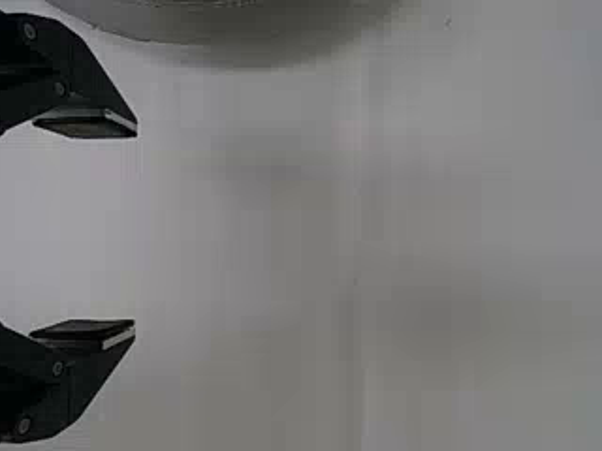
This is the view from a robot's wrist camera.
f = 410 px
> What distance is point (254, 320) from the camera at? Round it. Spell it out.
Twenty-four centimetres.
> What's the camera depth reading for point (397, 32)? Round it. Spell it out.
Twenty-four centimetres.
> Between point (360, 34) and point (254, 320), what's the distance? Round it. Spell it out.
Eighteen centimetres.
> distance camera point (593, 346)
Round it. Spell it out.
Twenty-six centimetres.
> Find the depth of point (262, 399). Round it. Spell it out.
Twenty-four centimetres.
